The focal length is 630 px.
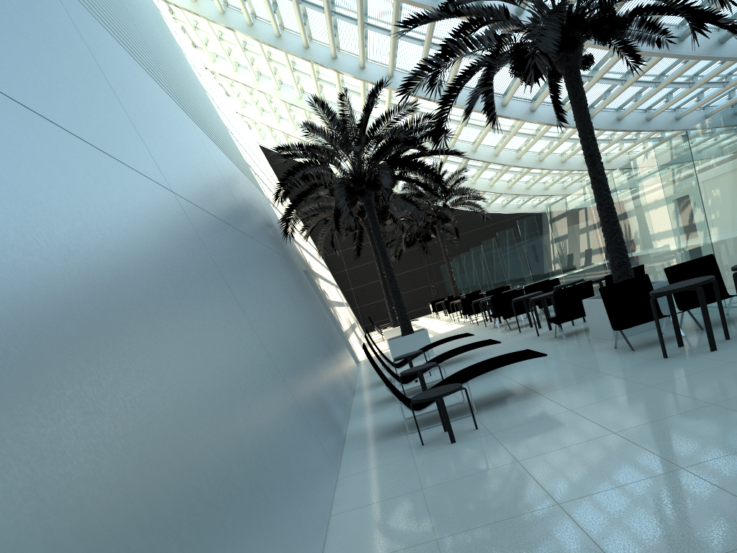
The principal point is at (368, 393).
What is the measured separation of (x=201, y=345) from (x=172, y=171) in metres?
3.30

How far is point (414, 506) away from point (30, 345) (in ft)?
10.5

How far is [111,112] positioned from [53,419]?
4341mm

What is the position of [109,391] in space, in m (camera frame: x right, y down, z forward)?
(-1.11, -0.01, 2.68)

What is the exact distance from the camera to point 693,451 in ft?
13.9

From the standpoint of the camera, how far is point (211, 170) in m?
9.98

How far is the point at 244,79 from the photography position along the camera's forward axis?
86.1ft

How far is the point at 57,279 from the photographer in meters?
2.78

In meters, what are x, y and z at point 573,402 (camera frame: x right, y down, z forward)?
(2.15, 0.09, 6.55)

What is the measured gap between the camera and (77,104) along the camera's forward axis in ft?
15.1

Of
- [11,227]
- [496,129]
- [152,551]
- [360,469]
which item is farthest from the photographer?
[496,129]

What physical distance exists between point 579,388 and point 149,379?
17.2 feet

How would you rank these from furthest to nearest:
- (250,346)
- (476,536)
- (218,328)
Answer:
(250,346)
(218,328)
(476,536)

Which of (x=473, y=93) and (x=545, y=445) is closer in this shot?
(x=545, y=445)

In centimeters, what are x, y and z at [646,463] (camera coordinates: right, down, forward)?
(190, 48, 429)

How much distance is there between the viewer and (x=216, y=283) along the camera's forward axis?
232 inches

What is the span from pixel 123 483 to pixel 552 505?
2.74 meters

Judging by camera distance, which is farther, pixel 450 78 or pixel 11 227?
pixel 450 78

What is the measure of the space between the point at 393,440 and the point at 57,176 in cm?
473

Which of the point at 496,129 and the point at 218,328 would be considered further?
the point at 496,129

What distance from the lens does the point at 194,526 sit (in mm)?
2772

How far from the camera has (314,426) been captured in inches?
264

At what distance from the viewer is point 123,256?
3784 millimetres
